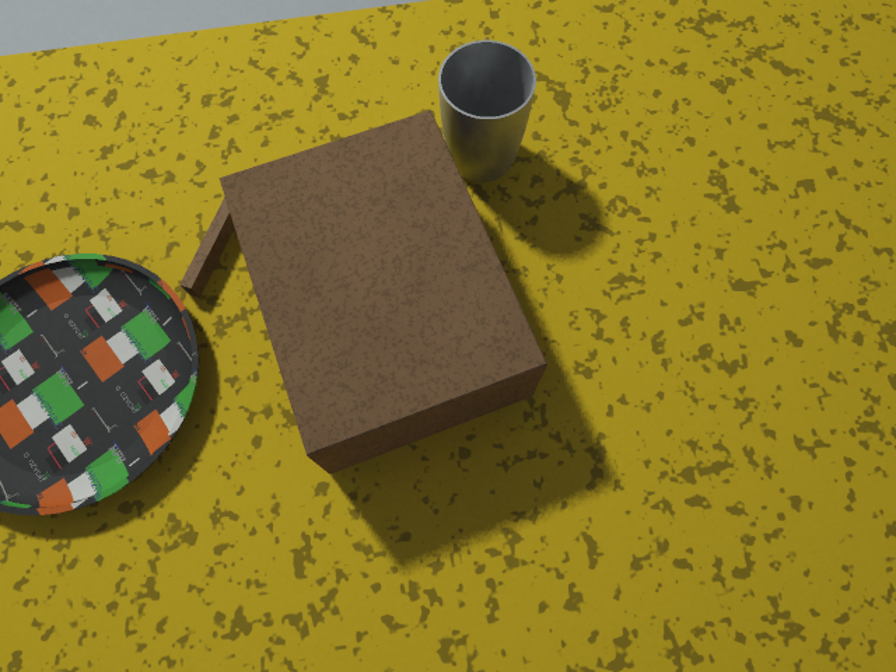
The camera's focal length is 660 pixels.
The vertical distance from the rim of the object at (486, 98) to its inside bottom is 2.8 inches.
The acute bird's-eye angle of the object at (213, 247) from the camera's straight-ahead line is 19°.
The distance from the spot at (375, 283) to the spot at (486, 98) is 7.0 inches.
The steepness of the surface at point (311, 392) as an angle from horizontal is 0°.
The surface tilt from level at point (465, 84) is 86°.
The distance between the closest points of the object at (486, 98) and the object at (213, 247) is 5.4 inches.
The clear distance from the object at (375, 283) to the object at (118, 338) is 2.0 inches.
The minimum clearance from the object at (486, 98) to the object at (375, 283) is 0.3 inches.
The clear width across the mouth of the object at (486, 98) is 2.2 inches.
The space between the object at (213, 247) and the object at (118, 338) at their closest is 0.2 inches.
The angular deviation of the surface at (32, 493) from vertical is 66°.
